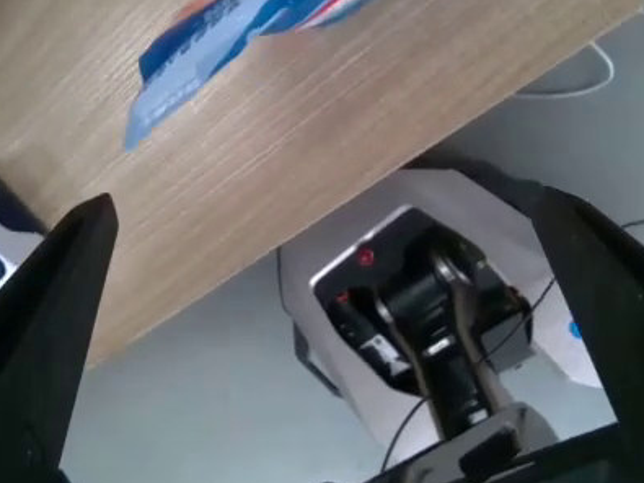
Query: Looking at this photo, what's the depth of point [217, 201]? Round it. Tell me briefly.
Result: Its depth is about 43 cm.
Query: Estimate the distance from the camera to point [605, 93]. Round it. Tell me briefly.
Result: It's roughly 99 cm from the lens.
Query: How do point [178, 335] and point [162, 142] compare, which is closer to the camera? Tell me briefly.
Result: Point [162, 142].
Query: Which is at a greater distance from the camera, point [235, 162] or point [522, 56]? Tell me briefly.
Result: That's point [235, 162].
Query: How far is point [300, 41] from where the picture was taken? Round it. Tell me briefly.
Result: Point [300, 41] sits about 37 cm away.
